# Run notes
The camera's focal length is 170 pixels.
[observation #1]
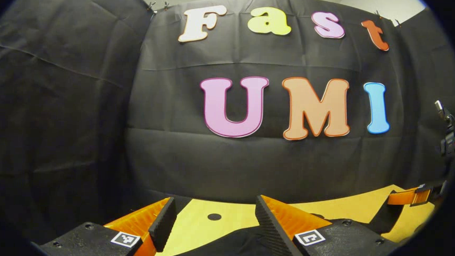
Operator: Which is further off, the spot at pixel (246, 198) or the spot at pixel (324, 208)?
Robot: spot at pixel (246, 198)
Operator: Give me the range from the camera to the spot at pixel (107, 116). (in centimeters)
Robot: 60.2
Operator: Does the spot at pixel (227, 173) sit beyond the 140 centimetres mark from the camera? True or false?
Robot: false
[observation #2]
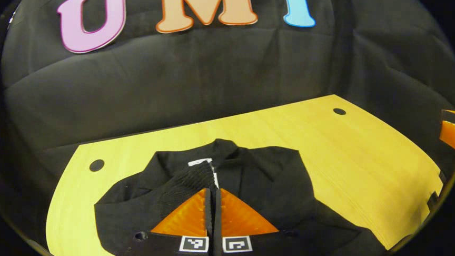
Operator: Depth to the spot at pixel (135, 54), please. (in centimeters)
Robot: 39.3
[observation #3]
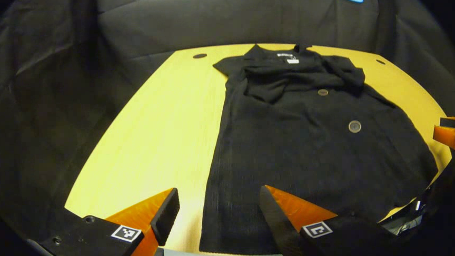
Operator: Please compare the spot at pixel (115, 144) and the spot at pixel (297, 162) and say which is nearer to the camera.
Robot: spot at pixel (297, 162)
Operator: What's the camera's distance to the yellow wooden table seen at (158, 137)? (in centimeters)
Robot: 24.8
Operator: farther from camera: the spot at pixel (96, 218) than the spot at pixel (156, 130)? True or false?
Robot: false
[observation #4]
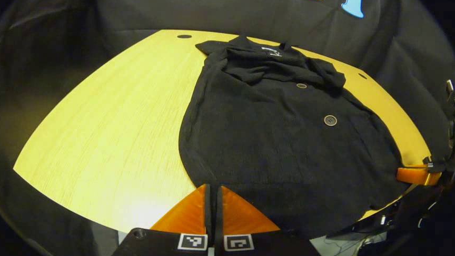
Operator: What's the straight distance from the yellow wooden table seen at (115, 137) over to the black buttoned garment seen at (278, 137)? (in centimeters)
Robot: 19.2
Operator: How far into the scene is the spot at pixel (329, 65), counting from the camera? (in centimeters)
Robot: 37.7
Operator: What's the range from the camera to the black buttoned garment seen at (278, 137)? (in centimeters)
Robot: 19.5
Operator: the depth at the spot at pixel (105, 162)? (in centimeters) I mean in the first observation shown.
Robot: 58.4
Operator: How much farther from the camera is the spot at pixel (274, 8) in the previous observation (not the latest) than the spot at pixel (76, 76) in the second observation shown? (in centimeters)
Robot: 18.5
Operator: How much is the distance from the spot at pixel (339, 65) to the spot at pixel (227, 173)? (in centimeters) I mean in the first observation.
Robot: 79.1
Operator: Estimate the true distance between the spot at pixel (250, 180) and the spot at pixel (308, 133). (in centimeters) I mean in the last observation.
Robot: 11.6
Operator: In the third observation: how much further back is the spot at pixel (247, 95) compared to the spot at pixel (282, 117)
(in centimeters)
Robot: 4.0
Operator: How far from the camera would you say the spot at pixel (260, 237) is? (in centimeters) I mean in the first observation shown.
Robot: 38.8
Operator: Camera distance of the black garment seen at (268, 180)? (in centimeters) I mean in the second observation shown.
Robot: 29.5
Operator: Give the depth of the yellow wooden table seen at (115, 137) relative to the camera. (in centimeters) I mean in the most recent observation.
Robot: 15.9
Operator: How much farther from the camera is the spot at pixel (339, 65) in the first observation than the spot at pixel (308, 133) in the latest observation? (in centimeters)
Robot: 42.0
